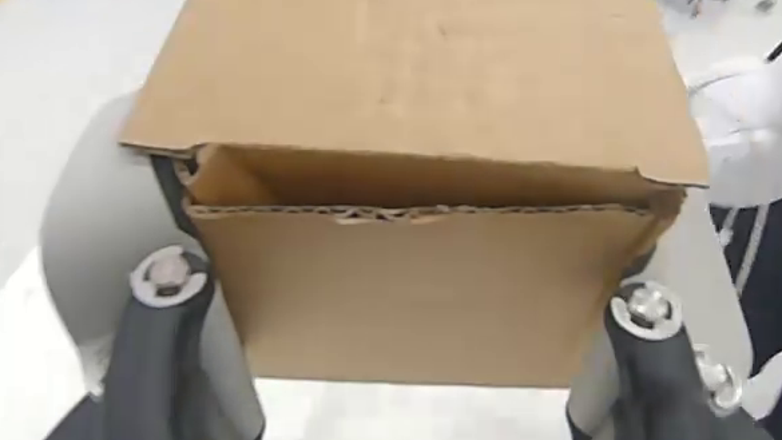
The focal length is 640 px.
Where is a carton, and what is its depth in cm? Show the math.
Pixel: (420, 78)
Opposite edges: (128, 118), (701, 143)
Apparent size = √((701 − 128)² + (143 − 118)²) = 574 px
Actual size ≈ 8.5 cm
Distance = focal length × actual size / apparent size = 640 × 8.5 / 574 = 9.5 cm
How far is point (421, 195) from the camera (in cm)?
9.6
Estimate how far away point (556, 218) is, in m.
0.09
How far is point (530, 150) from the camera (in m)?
0.09
